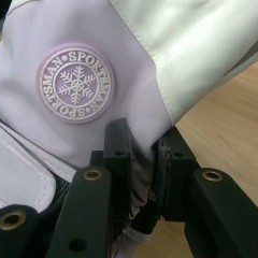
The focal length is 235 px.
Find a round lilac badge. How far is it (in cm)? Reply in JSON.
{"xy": [76, 82], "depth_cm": 8.9}
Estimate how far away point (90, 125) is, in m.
0.092
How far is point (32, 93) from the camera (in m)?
0.090
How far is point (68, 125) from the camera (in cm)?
9.0
